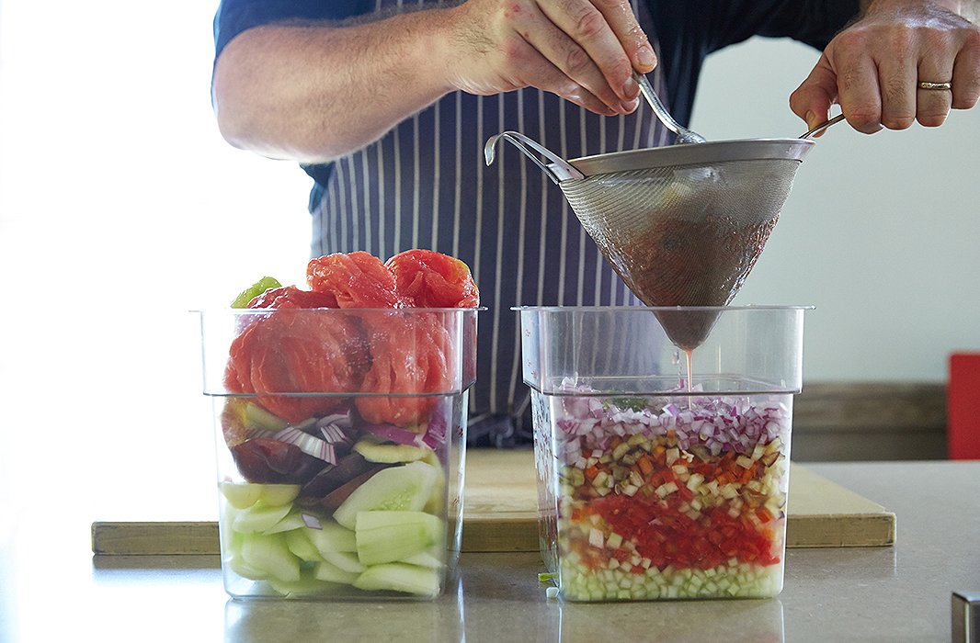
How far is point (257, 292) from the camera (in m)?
0.69
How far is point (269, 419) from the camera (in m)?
0.61
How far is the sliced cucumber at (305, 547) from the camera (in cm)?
62.4
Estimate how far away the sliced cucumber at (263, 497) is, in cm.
61.8
